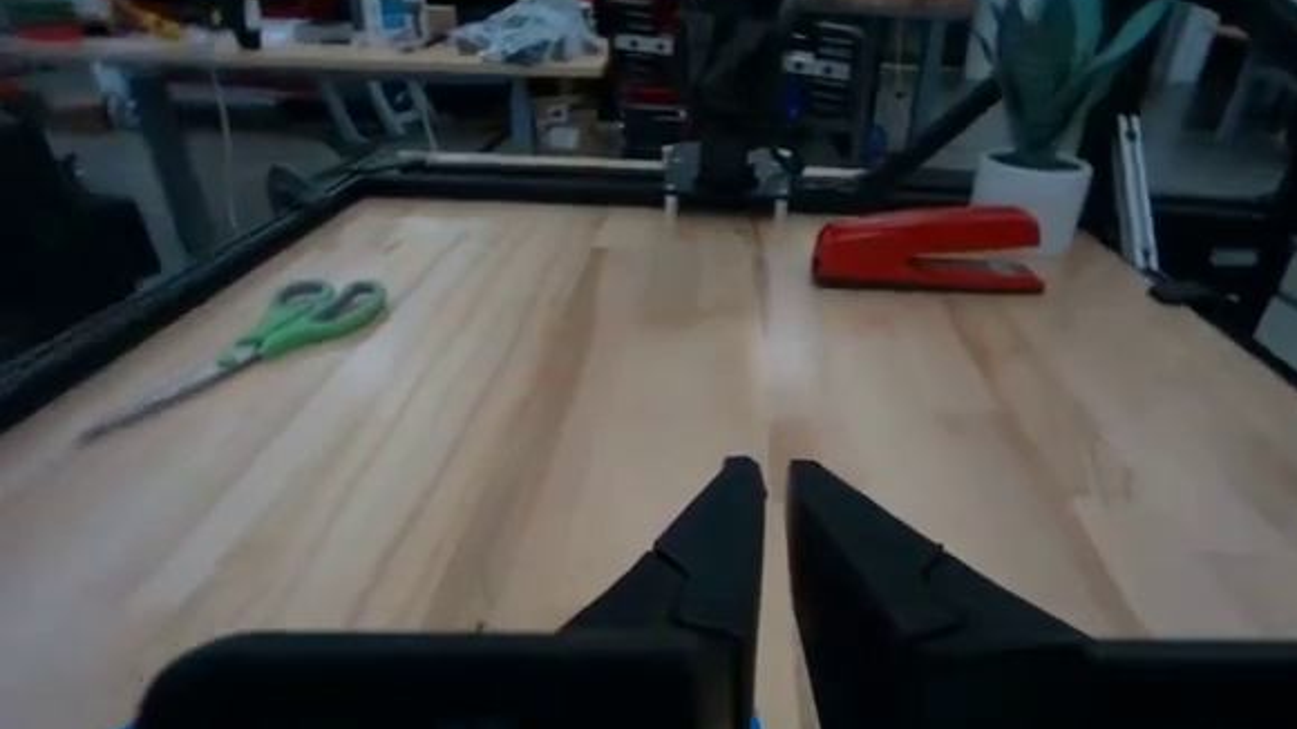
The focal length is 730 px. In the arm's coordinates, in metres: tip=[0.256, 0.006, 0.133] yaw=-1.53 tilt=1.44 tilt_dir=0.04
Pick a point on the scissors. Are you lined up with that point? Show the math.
Scissors: at (316, 311)
Where the gripper would land if lowered vertically: below the image
Gap right in the image ≈ -0.255 m
Gap up in the image ≈ 0.321 m
Image right, in the arm's axes = (cos(yaw), sin(yaw)) = (cos(-1.53), sin(-1.53)) = (0.041, -0.999)
Image up, in the arm's axes = (-sin(yaw), cos(yaw)) = (0.999, 0.041)
Move = gap right * image right + gap up * image up = -0.255 * (0.041, -0.999) + 0.321 * (0.999, 0.041) = (0.310, 0.268) m
Goal = tip + move = (0.256, 0.006) + (0.310, 0.268) = (0.566, 0.274) m
Length of the move = sqrt(0.310^2 + 0.268^2) = 0.410 m
Lined up (within 0.02 m)? 0.410 >= 0.02, so no
